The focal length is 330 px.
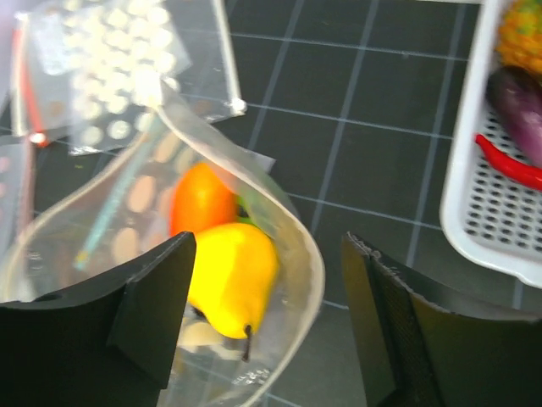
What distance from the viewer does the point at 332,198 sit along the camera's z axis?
386 mm

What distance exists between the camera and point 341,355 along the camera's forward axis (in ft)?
1.116

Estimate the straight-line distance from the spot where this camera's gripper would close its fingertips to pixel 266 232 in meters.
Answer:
0.098

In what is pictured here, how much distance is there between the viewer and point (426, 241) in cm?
35.4

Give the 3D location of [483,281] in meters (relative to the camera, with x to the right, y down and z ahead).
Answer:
(0.215, 0.079, 0.333)

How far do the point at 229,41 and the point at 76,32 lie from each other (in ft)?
0.874

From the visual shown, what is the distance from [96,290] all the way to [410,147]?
0.376 m

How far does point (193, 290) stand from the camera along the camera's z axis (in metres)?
0.221

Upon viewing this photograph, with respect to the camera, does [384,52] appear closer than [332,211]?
No

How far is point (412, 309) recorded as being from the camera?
0.074 m

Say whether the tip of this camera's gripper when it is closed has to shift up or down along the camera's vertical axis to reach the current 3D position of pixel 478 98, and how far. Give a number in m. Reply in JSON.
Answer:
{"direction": "up", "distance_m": 0.107}

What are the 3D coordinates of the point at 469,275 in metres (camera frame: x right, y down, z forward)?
(0.202, 0.075, 0.337)

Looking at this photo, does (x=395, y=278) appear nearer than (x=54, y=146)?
Yes

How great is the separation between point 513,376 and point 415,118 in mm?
391

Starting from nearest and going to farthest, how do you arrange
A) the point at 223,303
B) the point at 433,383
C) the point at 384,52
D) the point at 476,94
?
the point at 433,383, the point at 223,303, the point at 476,94, the point at 384,52

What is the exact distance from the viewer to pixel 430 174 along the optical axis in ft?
1.220

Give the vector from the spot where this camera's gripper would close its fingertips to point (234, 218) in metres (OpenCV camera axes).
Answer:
(-0.027, -0.006, 0.112)

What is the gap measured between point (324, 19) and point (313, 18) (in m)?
0.016

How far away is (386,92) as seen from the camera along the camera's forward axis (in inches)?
16.08

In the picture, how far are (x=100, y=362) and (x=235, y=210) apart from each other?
7.77 inches

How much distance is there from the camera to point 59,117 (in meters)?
0.487

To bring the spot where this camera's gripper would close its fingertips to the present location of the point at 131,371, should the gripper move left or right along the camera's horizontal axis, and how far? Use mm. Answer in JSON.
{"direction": "left", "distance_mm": 33}

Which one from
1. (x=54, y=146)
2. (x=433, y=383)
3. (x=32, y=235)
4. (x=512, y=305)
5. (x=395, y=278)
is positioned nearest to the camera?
(x=433, y=383)

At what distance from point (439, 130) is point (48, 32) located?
0.616 meters

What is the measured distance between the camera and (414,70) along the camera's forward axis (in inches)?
16.11

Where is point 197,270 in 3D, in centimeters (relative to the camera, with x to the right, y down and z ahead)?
(-5.0, 4.5, 22.3)

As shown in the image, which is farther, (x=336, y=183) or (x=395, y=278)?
(x=336, y=183)
